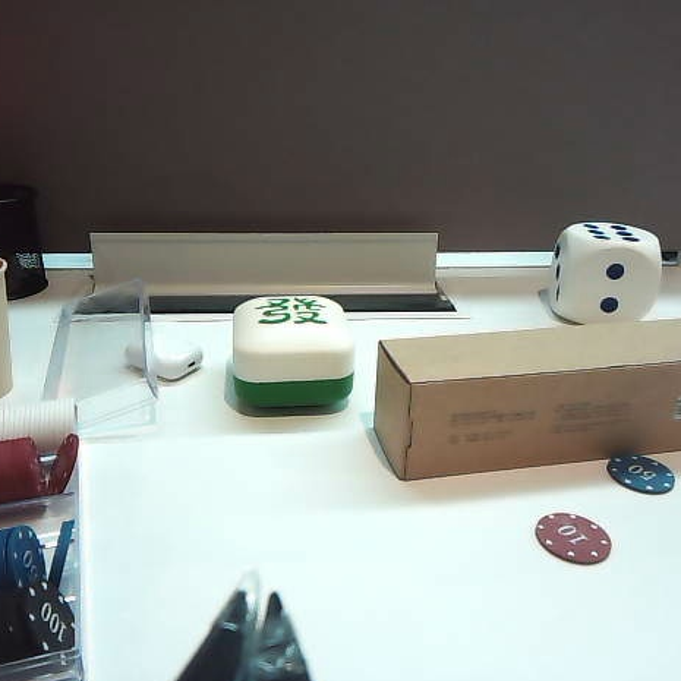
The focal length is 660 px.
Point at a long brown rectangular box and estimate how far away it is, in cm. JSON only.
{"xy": [467, 403], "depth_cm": 39.2}
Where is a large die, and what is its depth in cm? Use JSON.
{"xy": [604, 278], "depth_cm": 60.6}
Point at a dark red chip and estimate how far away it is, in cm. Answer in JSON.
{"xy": [567, 535], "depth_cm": 36.1}
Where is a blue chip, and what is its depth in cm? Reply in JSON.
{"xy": [643, 475], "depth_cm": 41.2}
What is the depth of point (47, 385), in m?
0.50
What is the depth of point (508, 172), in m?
0.73
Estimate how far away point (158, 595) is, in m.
0.32
